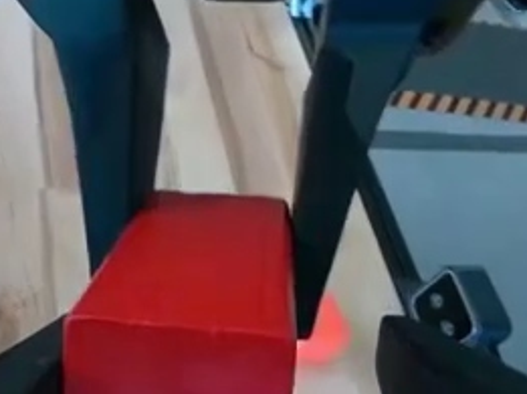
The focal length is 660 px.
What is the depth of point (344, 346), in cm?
40.0
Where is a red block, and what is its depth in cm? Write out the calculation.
Position in the image: (180, 320)
Edge pixels: (66, 350), (293, 363)
Span in pixels = √((293 - 66)² + (363 - 350)²) = 227 px
True span ≈ 3.0 cm
Depth = focal length × true span / span in pixels = 660 × 3.0 / 227 = 8.7 cm
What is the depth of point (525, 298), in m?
1.599
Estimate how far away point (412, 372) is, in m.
0.092
